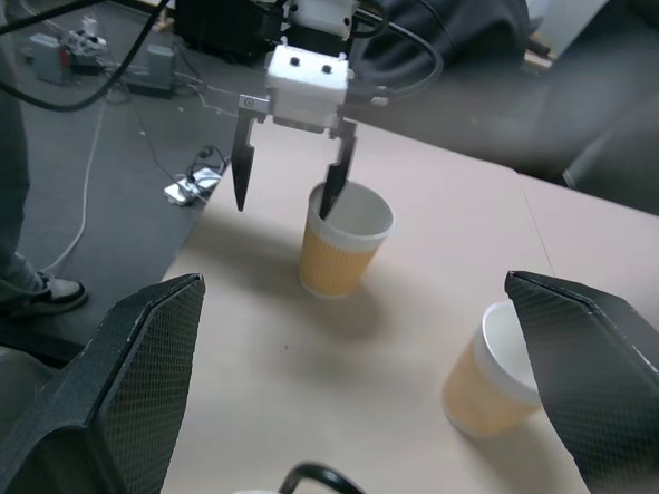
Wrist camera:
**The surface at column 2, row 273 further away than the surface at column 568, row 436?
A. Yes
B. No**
A. Yes

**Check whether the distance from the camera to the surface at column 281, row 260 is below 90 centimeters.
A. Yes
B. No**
A. Yes

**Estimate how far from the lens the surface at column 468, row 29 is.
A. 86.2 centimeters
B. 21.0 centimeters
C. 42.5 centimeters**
A. 86.2 centimeters

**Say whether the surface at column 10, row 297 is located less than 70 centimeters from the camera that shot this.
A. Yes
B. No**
B. No

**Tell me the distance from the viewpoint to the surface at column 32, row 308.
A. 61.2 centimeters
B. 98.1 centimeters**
B. 98.1 centimeters

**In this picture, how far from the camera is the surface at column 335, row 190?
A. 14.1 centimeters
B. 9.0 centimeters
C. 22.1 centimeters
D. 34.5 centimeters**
D. 34.5 centimeters

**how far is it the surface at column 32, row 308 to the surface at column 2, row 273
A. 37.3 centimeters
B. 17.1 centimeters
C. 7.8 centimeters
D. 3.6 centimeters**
B. 17.1 centimeters

